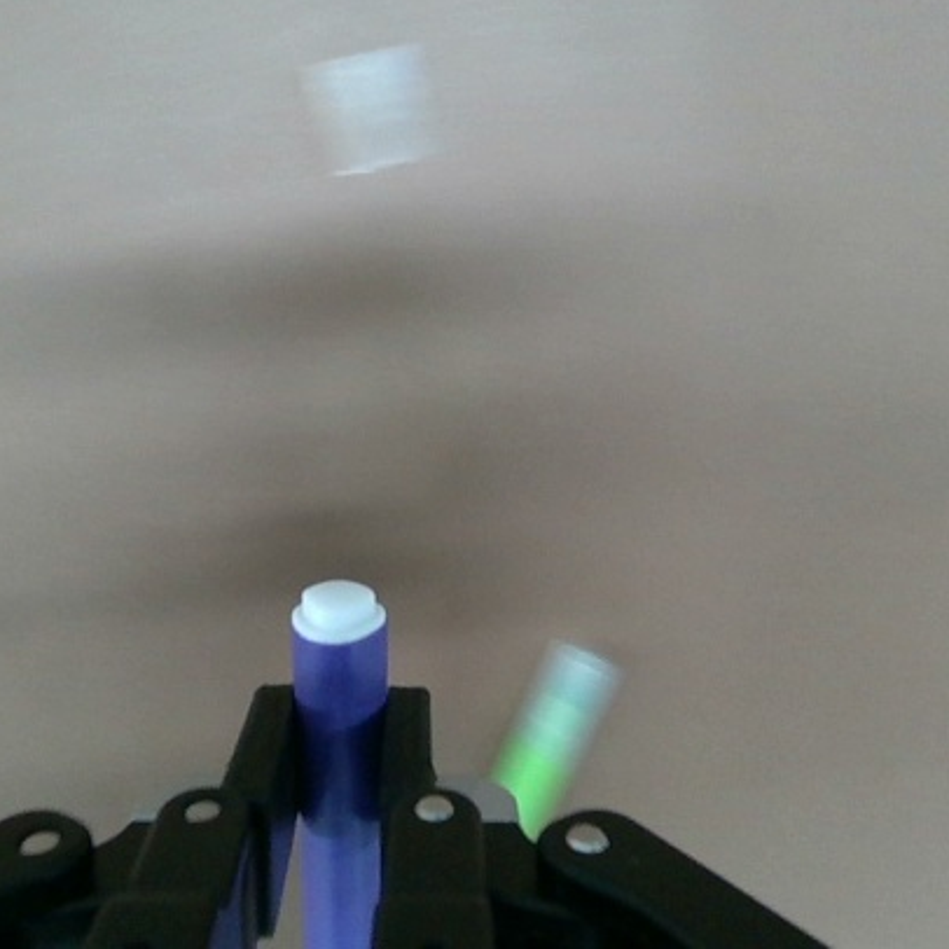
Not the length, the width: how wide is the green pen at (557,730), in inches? 1 in
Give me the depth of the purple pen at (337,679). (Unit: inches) 6 in
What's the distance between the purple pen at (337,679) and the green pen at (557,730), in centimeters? 17 cm
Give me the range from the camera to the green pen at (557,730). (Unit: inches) 11 in
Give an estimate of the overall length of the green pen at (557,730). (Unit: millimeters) 58 mm
